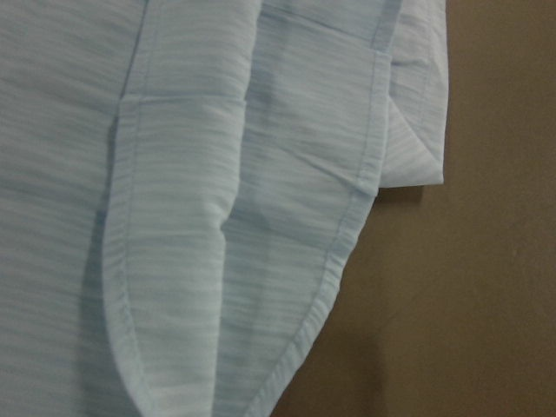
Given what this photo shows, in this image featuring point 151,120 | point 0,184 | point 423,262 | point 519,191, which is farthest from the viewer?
point 519,191

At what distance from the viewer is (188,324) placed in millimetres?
149

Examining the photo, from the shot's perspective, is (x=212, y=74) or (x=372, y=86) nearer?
(x=212, y=74)

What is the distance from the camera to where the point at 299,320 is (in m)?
0.162

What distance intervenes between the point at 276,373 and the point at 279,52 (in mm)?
143

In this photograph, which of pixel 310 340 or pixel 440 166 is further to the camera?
pixel 440 166

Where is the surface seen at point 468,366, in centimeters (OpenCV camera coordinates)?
(8.7, 7.3, 18.4)

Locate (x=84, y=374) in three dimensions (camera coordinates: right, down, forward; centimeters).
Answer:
(-6.7, 5.8, 13.9)

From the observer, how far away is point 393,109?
0.202 metres

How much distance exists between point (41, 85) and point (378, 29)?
0.161 metres

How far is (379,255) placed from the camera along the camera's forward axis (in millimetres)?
185

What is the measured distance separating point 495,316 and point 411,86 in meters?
0.123

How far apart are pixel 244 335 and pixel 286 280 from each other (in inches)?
1.08

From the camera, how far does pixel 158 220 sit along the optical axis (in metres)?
0.155

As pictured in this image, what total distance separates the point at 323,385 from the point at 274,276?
49 mm

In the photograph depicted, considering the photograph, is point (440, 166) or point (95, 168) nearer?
point (95, 168)

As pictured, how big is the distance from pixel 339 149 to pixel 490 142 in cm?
9.5

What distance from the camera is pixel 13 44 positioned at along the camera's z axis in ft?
0.523

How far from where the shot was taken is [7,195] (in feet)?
0.474

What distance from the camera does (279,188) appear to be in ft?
0.564

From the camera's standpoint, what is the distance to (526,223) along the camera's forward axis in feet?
0.697

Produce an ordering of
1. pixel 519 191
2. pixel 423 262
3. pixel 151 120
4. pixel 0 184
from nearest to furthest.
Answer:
pixel 0 184 < pixel 151 120 < pixel 423 262 < pixel 519 191

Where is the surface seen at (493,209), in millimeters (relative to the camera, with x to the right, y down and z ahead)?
(112, 1, 209)
